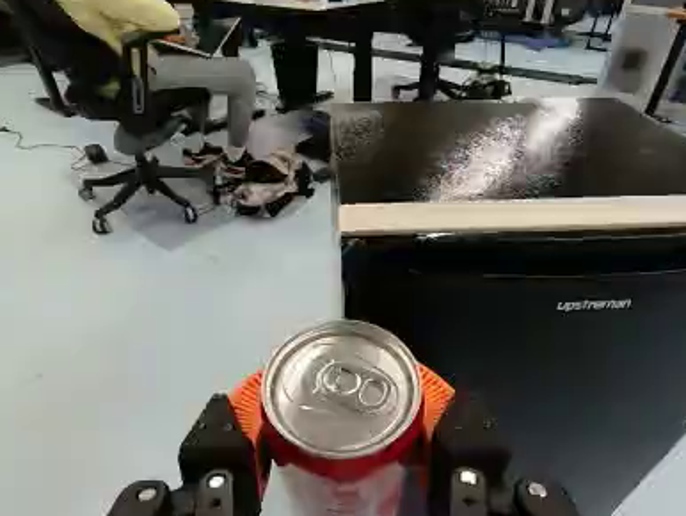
depth from camera for the fridge at x=612, y=397
a. 0.88 m b. 0.48 m
b. 0.48 m

What distance separates point x=662, y=289 from the camera?
a. 0.18 m b. 0.39 m
b. 0.39 m

the depth at point x=287, y=64?
a. 5.48 m b. 3.54 m
b. 3.54 m

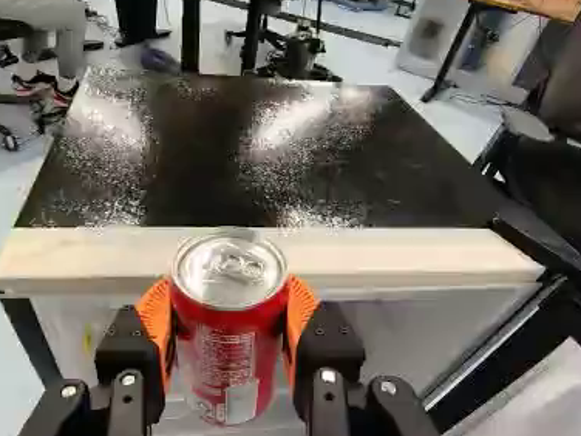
depth from camera for the upright red can at x=224, y=361
a. 0.33 m b. 0.17 m
b. 0.17 m

What distance separates the small fridge at x=254, y=160 from the camera?
a. 0.20 m b. 0.38 m c. 0.05 m d. 0.10 m
b. 0.38 m

the depth at point x=193, y=172?
a. 0.35 m b. 0.11 m c. 0.19 m
a. 0.35 m

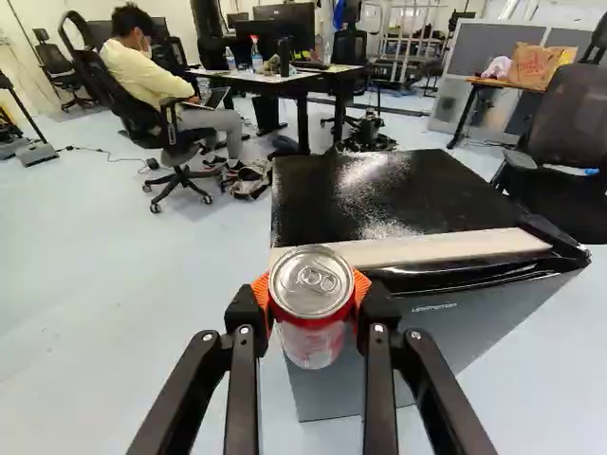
depth from camera for the pale strip at x=417, y=247
a. 0.34 m b. 0.66 m
a. 0.34 m

What distance separates point x=289, y=413 from the camera?
a. 0.44 m b. 0.83 m
b. 0.83 m

the depth at point x=132, y=201?
a. 1.91 m b. 4.11 m c. 8.83 m
a. 1.91 m

